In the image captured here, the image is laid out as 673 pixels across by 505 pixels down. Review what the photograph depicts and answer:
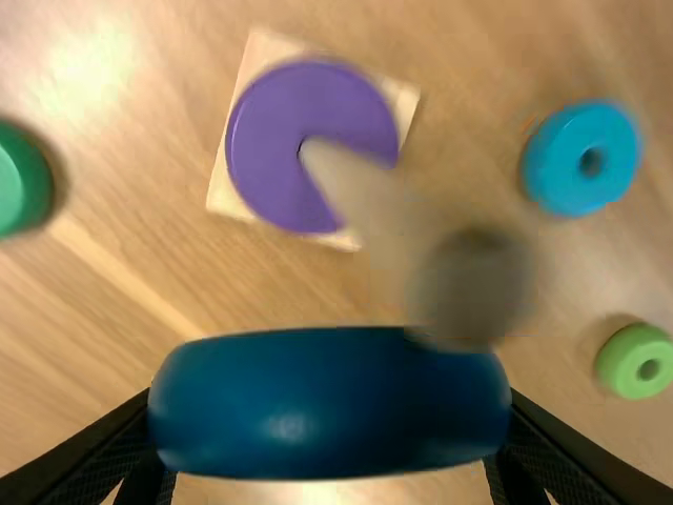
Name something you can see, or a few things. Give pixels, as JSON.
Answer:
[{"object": "dark blue ring", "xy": [327, 404]}]

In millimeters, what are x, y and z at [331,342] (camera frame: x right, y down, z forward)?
(0, 14, 67)

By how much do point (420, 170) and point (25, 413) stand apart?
0.897 feet

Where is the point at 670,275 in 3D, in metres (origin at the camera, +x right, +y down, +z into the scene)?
(0.231, 0.014, 0.274)

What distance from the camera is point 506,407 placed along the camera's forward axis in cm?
7.2

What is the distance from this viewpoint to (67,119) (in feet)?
0.635

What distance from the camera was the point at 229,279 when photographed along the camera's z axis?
23.2cm

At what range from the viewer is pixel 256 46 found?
0.194 m

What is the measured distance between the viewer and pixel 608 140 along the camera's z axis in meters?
0.213

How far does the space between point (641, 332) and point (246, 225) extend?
26.8cm

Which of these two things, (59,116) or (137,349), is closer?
(59,116)

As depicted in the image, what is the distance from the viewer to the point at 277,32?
193mm

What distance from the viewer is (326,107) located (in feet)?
0.559

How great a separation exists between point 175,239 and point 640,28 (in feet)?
0.897

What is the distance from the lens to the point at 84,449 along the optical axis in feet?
0.202

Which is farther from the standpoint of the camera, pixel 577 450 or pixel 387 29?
pixel 387 29

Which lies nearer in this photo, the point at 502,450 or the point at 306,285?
the point at 502,450

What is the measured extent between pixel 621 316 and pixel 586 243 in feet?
0.225
